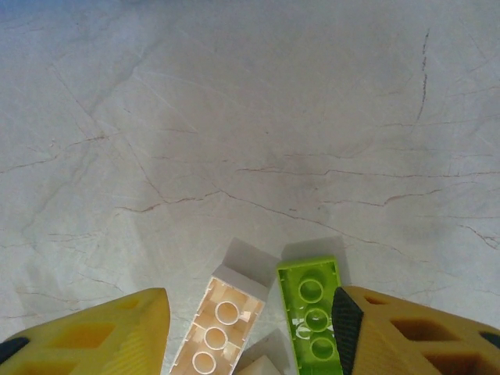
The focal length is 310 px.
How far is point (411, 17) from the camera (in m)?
0.156
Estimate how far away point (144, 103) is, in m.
0.184
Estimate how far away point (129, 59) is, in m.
0.184
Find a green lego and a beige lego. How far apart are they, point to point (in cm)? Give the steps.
Green lego: at (309, 281), depth ≈ 16.4 cm
Beige lego: at (231, 305), depth ≈ 16.0 cm
Difference across the image ≈ 4.3 cm
Depth difference = 16.4 - 16.0 = 0.4 cm
Distance = √(difference across the image² + depth difference²) = √(4.3² + 0.4²) = 4.3 cm
